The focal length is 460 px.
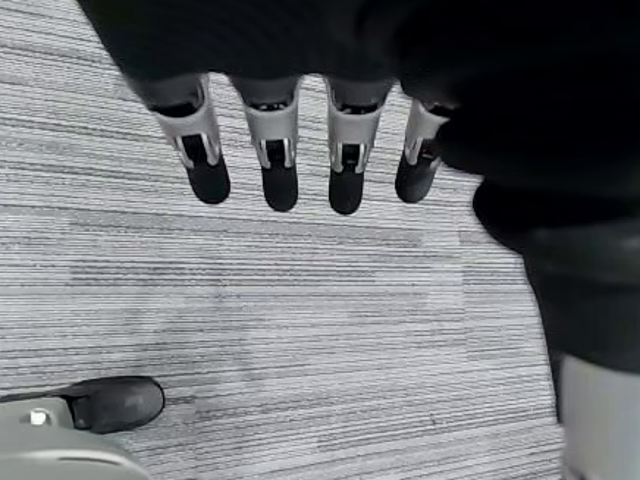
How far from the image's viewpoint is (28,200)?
57.0 cm

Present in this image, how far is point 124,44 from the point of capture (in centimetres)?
7.6

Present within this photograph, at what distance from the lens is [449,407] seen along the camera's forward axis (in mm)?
732

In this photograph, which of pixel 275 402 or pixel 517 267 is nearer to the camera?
pixel 275 402

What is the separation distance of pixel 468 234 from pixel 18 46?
2.268 ft

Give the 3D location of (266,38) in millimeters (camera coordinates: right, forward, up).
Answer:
(-7, 71, 28)

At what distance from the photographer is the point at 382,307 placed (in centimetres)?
71.9

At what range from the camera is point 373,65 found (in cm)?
7.3

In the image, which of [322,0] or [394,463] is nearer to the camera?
[322,0]

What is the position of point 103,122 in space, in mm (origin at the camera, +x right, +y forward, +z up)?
(-268, 617, 142)

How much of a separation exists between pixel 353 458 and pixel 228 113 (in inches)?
20.93

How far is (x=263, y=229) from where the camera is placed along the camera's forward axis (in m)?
0.67

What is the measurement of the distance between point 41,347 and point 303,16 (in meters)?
0.60

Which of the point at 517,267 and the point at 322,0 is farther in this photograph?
the point at 517,267

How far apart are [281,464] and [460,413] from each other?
0.32 meters

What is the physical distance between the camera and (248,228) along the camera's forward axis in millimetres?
662

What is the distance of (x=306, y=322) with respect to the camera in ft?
2.19

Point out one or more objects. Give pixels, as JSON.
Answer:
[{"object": "floor", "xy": [307, 369]}]
